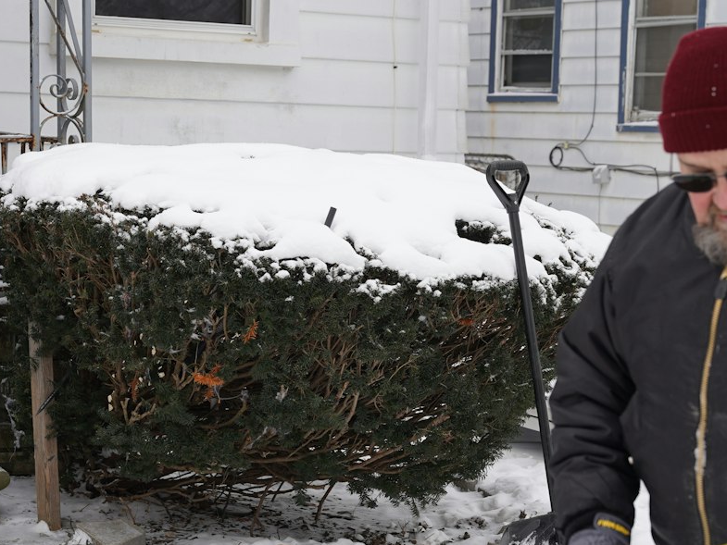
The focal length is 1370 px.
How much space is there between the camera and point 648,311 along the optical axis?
2474 millimetres

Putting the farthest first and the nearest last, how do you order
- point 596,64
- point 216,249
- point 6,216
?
1. point 596,64
2. point 6,216
3. point 216,249

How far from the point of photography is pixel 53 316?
5.23 metres

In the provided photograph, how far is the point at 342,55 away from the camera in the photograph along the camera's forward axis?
340 inches

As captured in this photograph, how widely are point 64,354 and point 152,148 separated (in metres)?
0.92

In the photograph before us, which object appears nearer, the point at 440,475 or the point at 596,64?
the point at 440,475

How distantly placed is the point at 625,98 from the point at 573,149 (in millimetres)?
728

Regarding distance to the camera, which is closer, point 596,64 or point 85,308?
point 85,308

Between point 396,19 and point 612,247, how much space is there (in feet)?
20.9

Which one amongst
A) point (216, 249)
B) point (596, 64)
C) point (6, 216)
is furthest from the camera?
point (596, 64)

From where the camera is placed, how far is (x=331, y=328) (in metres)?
4.57

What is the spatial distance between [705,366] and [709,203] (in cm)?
28

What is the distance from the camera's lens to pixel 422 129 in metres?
8.81

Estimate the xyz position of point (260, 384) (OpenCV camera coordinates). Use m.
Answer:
(-0.37, 0.40, 4.89)

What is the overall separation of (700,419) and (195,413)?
284 cm

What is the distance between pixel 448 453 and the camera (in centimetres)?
508

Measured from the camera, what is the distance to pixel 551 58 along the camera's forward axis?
513 inches

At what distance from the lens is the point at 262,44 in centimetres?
832

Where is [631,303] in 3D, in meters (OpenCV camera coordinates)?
(0.49, 0.06, 2.52)

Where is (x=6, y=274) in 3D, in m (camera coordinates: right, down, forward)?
(-1.45, 0.01, 5.53)

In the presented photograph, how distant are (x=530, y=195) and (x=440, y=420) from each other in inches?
328

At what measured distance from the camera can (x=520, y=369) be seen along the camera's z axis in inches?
202
